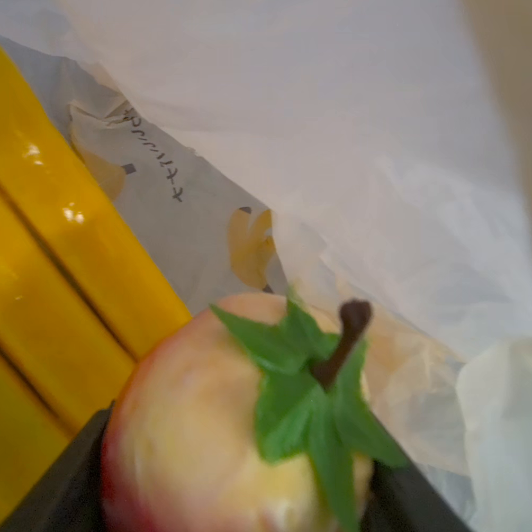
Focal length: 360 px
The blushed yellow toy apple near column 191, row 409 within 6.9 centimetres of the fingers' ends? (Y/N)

Y

